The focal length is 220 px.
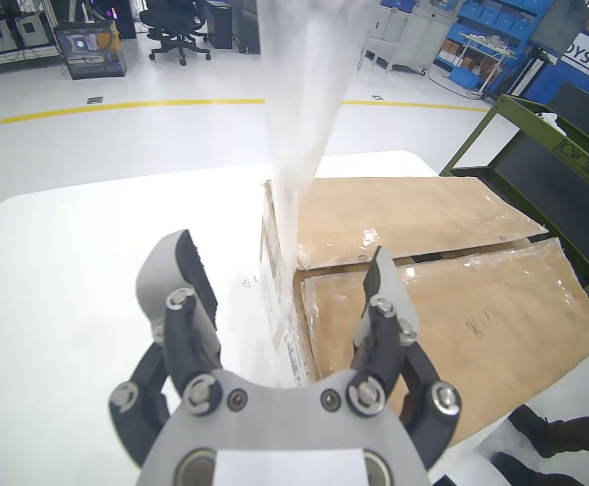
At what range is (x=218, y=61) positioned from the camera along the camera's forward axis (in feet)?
8.455

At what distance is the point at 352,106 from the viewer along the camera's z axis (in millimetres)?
2374

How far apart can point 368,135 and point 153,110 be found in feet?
6.190

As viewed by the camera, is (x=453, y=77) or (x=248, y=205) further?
(x=453, y=77)

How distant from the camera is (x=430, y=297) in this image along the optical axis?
0.168 meters

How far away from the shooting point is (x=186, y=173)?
446mm

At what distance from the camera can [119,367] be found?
0.248 m

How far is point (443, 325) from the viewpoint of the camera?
15.8 centimetres

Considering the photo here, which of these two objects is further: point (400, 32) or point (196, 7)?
point (400, 32)

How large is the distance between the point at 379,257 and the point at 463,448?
1.062ft

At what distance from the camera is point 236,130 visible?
5.652 feet

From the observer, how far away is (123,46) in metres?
2.496

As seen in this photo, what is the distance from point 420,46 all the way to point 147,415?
16.413ft

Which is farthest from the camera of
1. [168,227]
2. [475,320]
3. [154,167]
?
[154,167]

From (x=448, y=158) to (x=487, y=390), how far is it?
261.7cm

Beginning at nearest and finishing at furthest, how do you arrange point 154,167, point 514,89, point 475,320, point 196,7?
point 475,320
point 154,167
point 196,7
point 514,89

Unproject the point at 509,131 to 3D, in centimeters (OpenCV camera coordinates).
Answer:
(322.6, -165.2, 290.0)

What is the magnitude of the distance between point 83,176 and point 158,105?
0.980 m

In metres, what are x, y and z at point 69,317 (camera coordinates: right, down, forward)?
(-0.280, 0.093, 0.266)

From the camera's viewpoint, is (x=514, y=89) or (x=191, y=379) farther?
(x=514, y=89)

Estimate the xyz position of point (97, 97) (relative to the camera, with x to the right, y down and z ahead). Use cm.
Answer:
(-157.3, -124.1, 169.9)

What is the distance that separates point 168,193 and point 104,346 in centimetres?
26.9

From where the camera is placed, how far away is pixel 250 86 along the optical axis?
7.490ft
